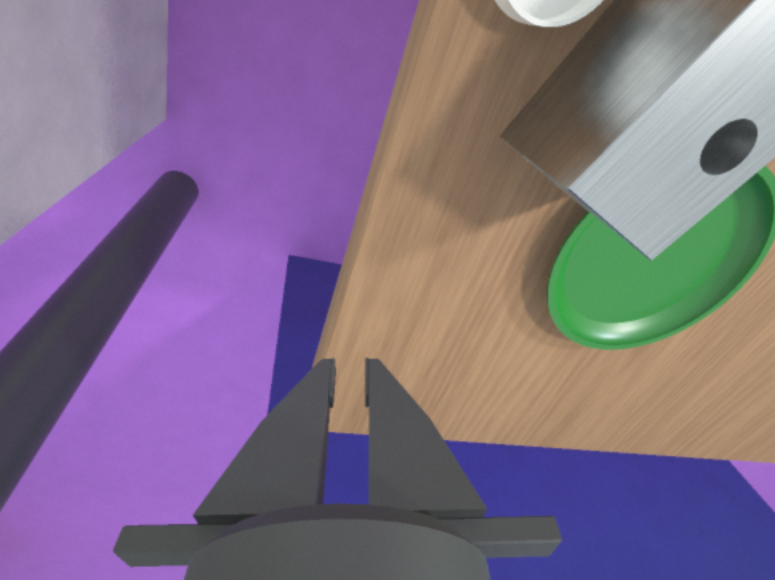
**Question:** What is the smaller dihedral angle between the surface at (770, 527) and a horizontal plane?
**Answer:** 90 deg

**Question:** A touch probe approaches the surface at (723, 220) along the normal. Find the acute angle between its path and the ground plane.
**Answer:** 90 deg

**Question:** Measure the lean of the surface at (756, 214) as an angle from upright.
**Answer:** 51 deg

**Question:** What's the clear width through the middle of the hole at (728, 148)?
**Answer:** 0.021 m

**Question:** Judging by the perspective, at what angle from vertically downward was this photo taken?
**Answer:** 38 deg

